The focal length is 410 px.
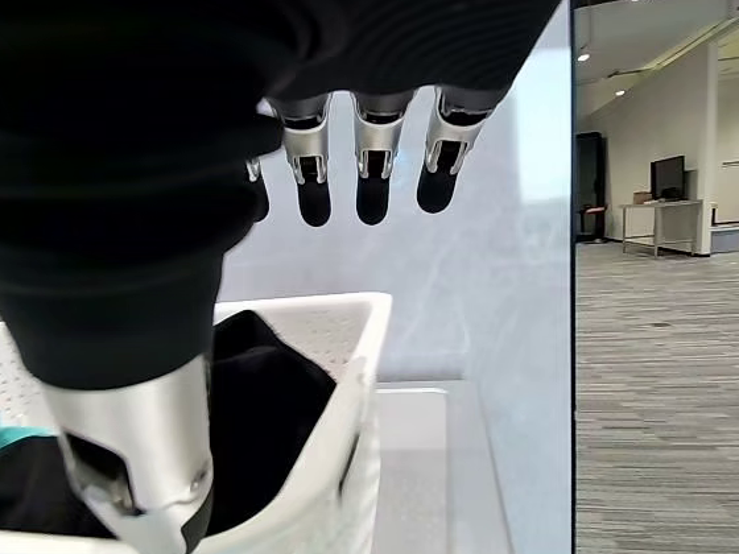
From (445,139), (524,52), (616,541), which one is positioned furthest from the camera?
(616,541)

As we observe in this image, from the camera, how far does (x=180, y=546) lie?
0.209 ft

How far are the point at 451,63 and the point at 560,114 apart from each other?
461mm

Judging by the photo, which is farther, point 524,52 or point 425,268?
point 425,268

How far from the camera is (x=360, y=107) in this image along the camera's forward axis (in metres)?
0.149

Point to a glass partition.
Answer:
[536, 211]

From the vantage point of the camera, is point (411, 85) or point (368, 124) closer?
point (411, 85)

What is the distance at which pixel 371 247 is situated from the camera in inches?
19.56

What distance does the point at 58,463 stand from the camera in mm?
135

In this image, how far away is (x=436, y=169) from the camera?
0.162m

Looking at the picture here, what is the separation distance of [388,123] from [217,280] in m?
0.116

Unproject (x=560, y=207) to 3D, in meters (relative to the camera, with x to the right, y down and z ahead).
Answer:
(0.207, -0.074, 0.480)

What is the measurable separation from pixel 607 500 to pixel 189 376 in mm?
1384

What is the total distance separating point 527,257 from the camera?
48.5 centimetres

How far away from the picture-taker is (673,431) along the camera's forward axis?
1371mm

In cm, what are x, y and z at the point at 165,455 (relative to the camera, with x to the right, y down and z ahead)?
(-2.6, 2.3, 5.1)

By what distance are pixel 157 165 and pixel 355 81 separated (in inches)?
1.81

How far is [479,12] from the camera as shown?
67 millimetres
